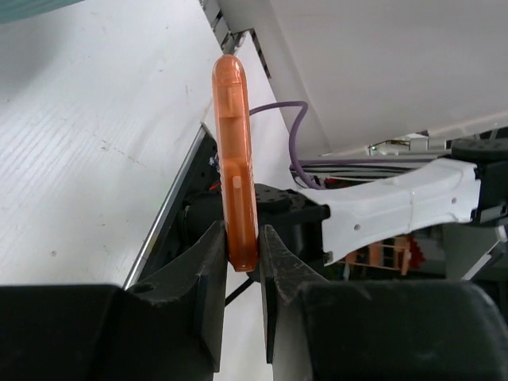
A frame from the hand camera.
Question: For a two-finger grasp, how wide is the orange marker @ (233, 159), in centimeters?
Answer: 1.2 cm

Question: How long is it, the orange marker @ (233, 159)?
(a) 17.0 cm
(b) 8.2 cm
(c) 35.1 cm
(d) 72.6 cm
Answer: b

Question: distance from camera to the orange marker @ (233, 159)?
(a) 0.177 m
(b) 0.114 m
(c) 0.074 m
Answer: b

